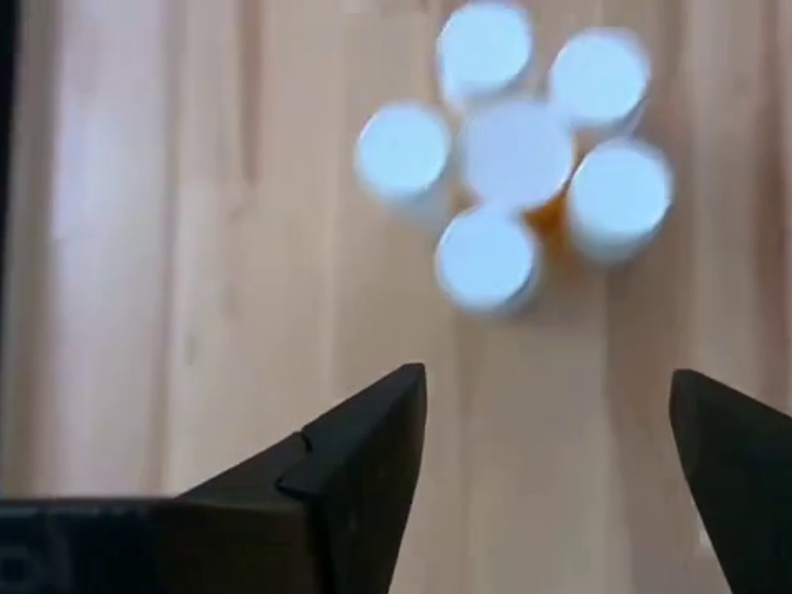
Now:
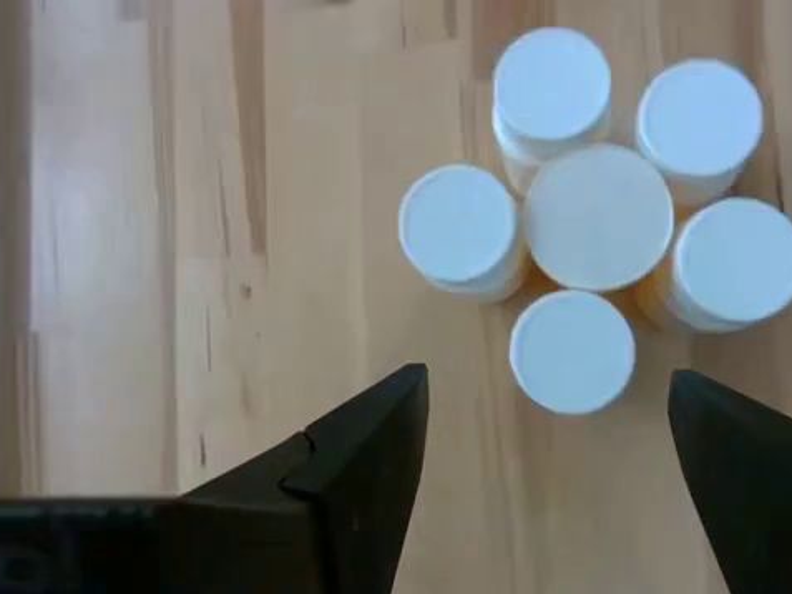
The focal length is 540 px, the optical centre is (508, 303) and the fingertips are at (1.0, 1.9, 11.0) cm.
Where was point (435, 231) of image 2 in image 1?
[387, 150]
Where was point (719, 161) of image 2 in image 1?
[611, 111]
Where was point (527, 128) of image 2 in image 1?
[463, 75]
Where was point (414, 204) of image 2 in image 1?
[370, 130]
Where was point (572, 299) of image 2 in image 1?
[491, 212]
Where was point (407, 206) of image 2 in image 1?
[364, 131]
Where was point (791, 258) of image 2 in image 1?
[658, 183]
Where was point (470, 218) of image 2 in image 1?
[413, 142]
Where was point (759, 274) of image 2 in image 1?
[635, 195]
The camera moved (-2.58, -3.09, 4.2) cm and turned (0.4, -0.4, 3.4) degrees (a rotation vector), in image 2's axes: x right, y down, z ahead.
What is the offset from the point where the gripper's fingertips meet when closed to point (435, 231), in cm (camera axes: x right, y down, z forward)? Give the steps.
Match in image 1: (387, 150)
Lens distortion: small
With the camera's turn undone = (387, 150) rotated by (-0.4, 0.4, -3.4) degrees = (382, 162)
Disparity in y = 162 − 231 = -69 px
Pixels from centre = 162 − 303 = -141 px
Depth = (focal length × move down − pixels from centre × move ahead) / disparity = (540 × (-3.09) − (-141) × 4.2) / (-69) = (-1668.6 − (-592.2)) / (-69) = -1076.4 / (-69) = 15.6 cm
Right of the camera = (x − centre x) × depth / focal length = (435 − 508) × 15.6 / 540 = -2.1 cm
Down from the camera = (y − centre y) × depth / focal length = (231 − 303) × 15.6 / 540 = -2.1 cm
Offset = (right, down, depth) − fingertips = (-2.1, -2.1, 15.6) − (1.0, 1.9, 11.0) = (-3.1, -4.0, 4.6) cm
Between the fingers? no
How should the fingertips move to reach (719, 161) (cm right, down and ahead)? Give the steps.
Match in image 1: (611, 111)
Lens distortion: small
With the camera's turn undone = (611, 111) rotated by (-0.4, 0.4, -3.4) degrees = (603, 109)
Disparity in x = 603 − 719 = -116 px
Pixels from centre = 603 − 508 = 95 px
Depth = (focal length × move right − pixels from centre × move ahead) / disparity = (540 × (-2.58) − 95 × 4.2) / (-116) = (-1393.2 − 399) / (-116) = -1792.2 / (-116) = 15.5 cm
Right of the camera = (x − centre x) × depth / focal length = (719 − 508) × 15.5 / 540 = 6.1 cm
Down from the camera = (y − centre y) × depth / focal length = (161 − 303) × 15.5 / 540 = -4.1 cm
Offset = (right, down, depth) − fingertips = (6.1, -4.1, 15.5) − (1.0, 1.9, 11.0) = (5.1, -6.0, 4.5) cm
Between the fingers? no
